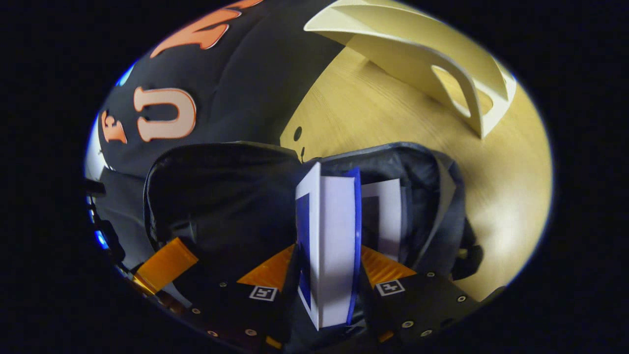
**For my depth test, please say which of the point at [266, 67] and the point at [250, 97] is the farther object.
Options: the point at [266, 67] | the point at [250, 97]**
the point at [250, 97]

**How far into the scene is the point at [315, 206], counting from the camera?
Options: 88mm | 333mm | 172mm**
88mm

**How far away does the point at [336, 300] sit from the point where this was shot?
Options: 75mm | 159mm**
75mm

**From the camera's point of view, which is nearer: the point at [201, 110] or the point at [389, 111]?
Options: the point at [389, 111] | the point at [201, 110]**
the point at [389, 111]

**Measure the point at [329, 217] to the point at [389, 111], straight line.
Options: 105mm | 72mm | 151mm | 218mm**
218mm

